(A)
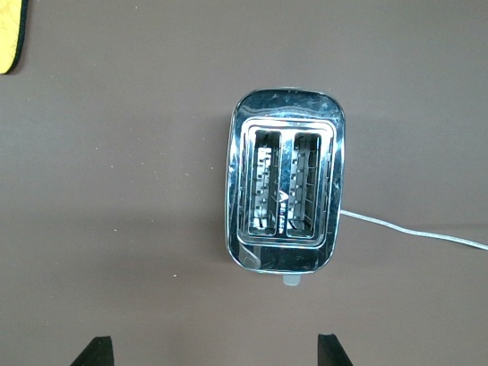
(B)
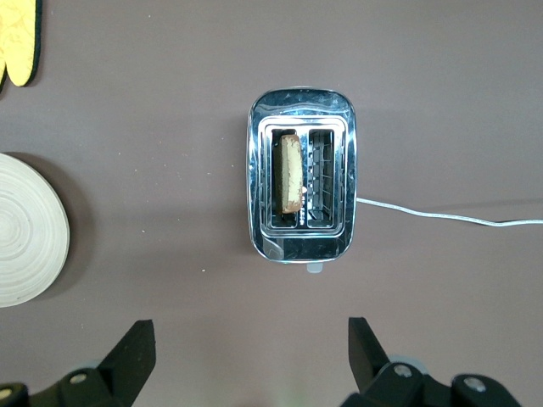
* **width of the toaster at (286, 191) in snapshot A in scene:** 0.15m
